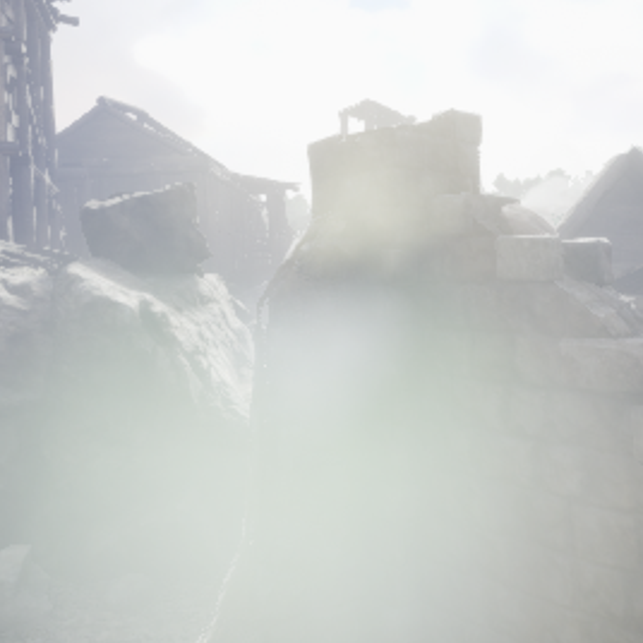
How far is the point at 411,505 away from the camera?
7057 millimetres

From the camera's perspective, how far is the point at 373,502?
23.6ft

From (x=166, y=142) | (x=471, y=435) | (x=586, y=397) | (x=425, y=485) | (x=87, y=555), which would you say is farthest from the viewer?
(x=166, y=142)

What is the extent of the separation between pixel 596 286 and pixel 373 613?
11.8ft

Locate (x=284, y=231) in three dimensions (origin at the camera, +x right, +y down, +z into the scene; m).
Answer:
(-1.88, -4.78, 39.83)

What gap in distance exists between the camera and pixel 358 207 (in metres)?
7.34

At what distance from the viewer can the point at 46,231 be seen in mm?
23349

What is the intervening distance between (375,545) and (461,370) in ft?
6.07

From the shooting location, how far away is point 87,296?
473 inches

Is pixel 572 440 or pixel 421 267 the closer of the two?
pixel 572 440

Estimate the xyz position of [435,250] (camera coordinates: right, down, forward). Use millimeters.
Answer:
(1044, -657, 6918)

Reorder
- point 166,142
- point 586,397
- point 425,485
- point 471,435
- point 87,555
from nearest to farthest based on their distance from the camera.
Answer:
point 586,397, point 471,435, point 425,485, point 87,555, point 166,142

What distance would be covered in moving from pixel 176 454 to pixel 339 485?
21.0ft

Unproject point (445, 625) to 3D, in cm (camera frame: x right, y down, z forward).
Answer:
(110, 265, 693)

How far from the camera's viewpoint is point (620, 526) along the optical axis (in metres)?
5.62

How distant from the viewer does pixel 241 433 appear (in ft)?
43.7

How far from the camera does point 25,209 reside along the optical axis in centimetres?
2086

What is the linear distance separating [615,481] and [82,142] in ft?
110

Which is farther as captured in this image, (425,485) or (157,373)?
(157,373)

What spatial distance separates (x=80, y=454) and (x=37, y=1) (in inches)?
651

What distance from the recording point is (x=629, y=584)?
558 cm

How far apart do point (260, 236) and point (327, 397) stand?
42.6m

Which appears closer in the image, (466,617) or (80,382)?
(466,617)
